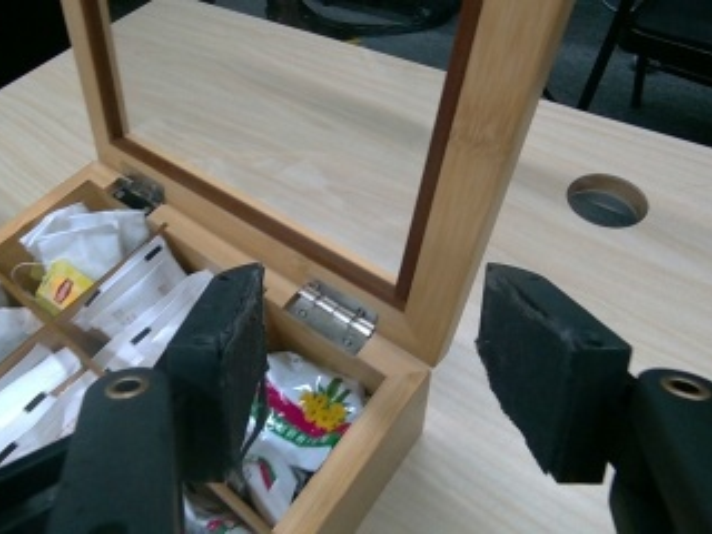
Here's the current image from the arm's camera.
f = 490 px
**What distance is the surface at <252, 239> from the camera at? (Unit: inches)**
8.6 in.

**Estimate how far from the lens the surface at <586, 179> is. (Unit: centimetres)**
34.7 cm.

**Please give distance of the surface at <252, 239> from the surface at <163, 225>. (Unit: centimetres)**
5.6 cm.

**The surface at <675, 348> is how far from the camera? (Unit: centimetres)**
26.6 cm.

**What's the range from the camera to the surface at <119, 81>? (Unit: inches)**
9.5 in.

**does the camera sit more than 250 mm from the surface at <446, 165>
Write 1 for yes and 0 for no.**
0

